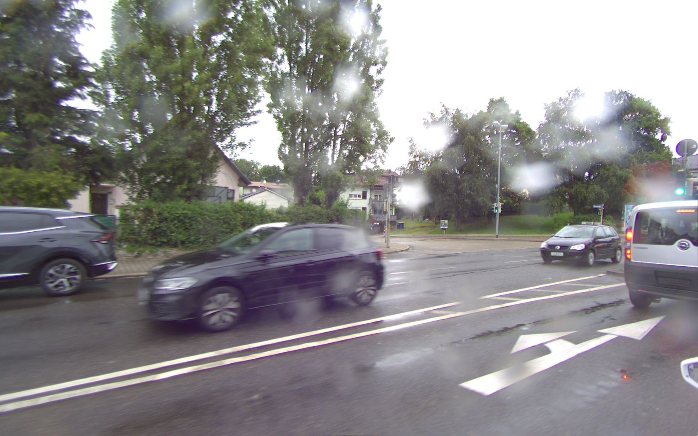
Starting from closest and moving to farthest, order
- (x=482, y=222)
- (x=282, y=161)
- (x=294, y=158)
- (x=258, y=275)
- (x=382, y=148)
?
(x=258, y=275) < (x=294, y=158) < (x=282, y=161) < (x=382, y=148) < (x=482, y=222)

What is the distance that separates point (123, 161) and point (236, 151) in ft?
13.4

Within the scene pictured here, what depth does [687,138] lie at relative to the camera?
12325 mm

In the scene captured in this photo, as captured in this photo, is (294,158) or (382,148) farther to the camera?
(382,148)

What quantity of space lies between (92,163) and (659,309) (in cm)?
1610

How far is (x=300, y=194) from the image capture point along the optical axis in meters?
18.1

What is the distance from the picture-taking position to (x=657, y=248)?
5.86 meters

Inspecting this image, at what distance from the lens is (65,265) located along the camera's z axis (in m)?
6.85

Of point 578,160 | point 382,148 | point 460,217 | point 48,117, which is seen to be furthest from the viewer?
point 460,217

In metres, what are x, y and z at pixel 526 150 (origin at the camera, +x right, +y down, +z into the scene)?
(23.82, -9.13, 48.83)

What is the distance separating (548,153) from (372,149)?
3227 centimetres

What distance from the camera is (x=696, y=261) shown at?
5495 millimetres

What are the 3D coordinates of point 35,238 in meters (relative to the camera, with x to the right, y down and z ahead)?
(-5.83, 0.32, 6.60)

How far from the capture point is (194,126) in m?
12.4

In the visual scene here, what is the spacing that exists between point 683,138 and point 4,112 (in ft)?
71.2

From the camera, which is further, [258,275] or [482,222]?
[482,222]

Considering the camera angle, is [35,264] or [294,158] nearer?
[35,264]

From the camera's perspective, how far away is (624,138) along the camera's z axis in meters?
42.8

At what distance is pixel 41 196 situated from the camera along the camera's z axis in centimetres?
966

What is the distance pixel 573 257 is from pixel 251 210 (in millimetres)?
11973

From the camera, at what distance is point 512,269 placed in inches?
428

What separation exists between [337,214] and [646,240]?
13.5 m

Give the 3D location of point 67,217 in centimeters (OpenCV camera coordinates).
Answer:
(-557, -7, 702)
